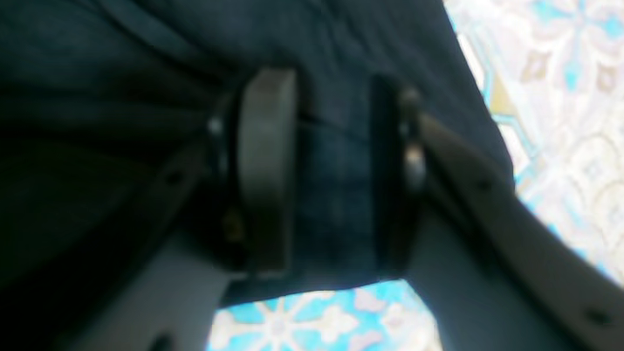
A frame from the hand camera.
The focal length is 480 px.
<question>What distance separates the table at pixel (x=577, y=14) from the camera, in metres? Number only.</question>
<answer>0.203</answer>
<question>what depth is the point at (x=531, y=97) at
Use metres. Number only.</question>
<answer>0.199</answer>
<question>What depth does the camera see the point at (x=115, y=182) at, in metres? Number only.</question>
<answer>0.138</answer>
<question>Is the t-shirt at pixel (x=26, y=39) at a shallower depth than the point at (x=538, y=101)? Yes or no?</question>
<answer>yes</answer>
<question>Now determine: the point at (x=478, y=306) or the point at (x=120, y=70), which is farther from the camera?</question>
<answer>point at (x=120, y=70)</answer>
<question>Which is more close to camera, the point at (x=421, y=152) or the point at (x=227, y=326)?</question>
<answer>point at (x=421, y=152)</answer>
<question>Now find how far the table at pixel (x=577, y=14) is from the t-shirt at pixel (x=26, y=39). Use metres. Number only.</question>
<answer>0.210</answer>
